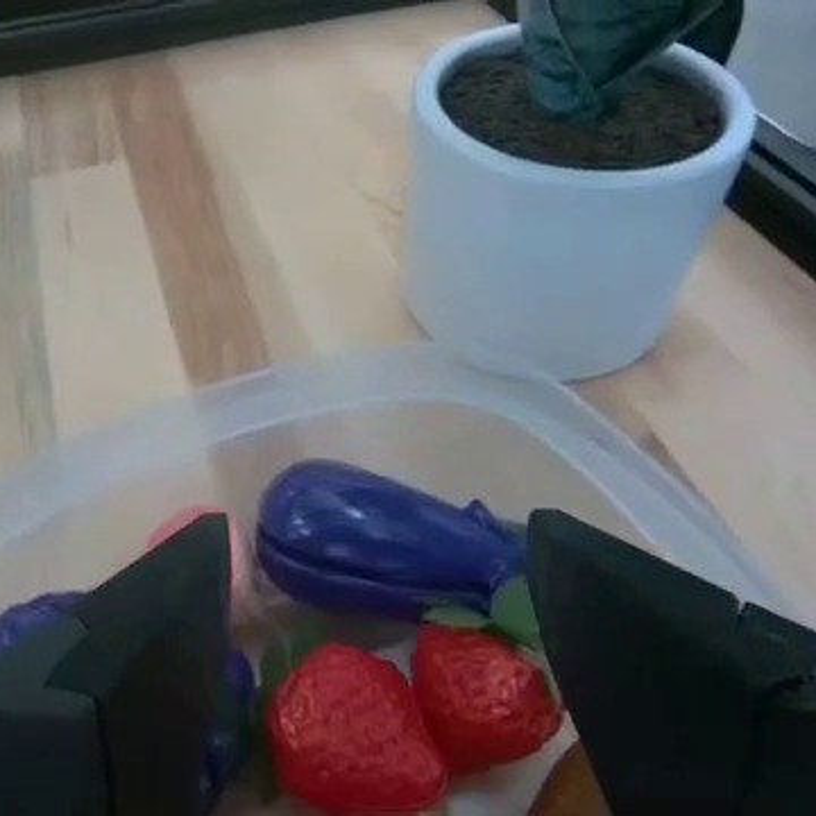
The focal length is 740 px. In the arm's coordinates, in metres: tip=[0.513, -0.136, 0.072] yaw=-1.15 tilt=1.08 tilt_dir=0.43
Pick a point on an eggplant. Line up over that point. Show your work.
Eggplant: at (381, 540)
Where the gripper would land: (368, 661)
Error right in the picture ≈ 0.004 m
Error up in the picture ≈ 0.027 m
Picture right, in the arm's axes = (cos(yaw), sin(yaw)) = (cos(-1.15), sin(-1.15)) = (0.408, -0.913)
Picture up, in the arm's axes = (-sin(yaw), cos(yaw)) = (0.913, 0.408)
Move = error right · picture right + error up · picture up = 0.004 · (0.408, -0.913) + 0.027 · (0.913, 0.408) = (0.026, 0.007) m
Target = tip + move = (0.513, -0.136) + (0.026, 0.007) = (0.539, -0.129) m
Length of the move = √(0.026² + 0.007²) = 0.027 m
Lined up before the move (within 0.02 m)? 0.027 ≥ 0.02, so no
